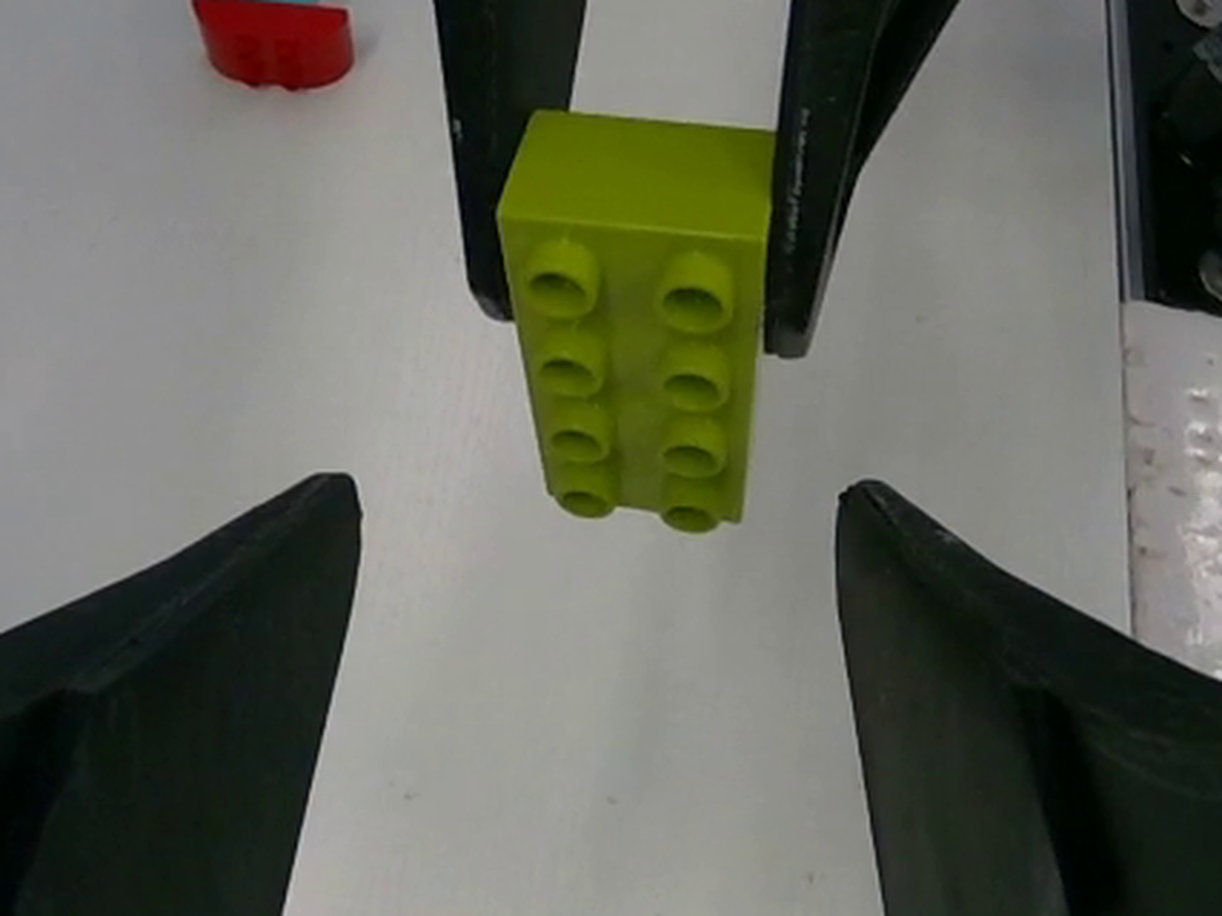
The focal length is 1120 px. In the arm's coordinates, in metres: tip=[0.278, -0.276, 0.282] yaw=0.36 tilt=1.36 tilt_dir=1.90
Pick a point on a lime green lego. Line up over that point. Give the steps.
Lime green lego: at (631, 216)
Spot straight below the gripper: (503, 771)
Gap right in the picture ≈ 0.000 m
Gap up in the picture ≈ 0.020 m
Picture right, in the arm's axes = (cos(yaw), sin(yaw)) = (cos(0.36), sin(0.36)) = (0.936, 0.352)
Picture up, in the arm's axes = (-sin(yaw), cos(yaw)) = (-0.352, 0.936)
Move = gap right × picture right + gap up × picture up = 0.000 × (0.936, 0.352) + 0.020 × (-0.352, 0.936) = (-0.007, 0.019) m
New position = tip + move = (0.278, -0.276) + (-0.007, 0.019) = (0.271, -0.257) m
Distance to move = √((-0.007)² + 0.019²) = 0.02025 m
Lined up to begin with (within 0.02 m)? 0.02025 ≥ 0.02, so no
